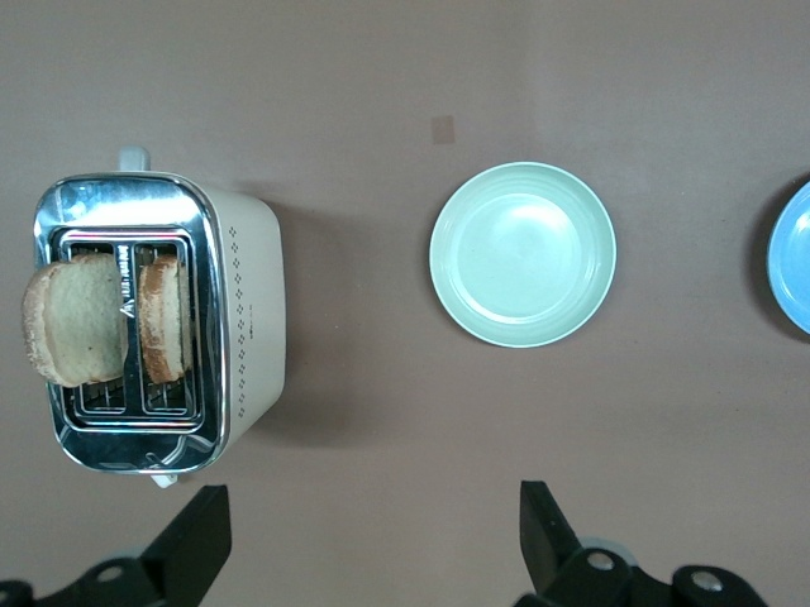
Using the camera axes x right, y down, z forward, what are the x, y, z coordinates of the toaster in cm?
(-23.0, 9.6, 40.3)
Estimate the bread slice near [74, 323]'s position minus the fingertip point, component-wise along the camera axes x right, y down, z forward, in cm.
(-24.6, -5.1, 20.8)
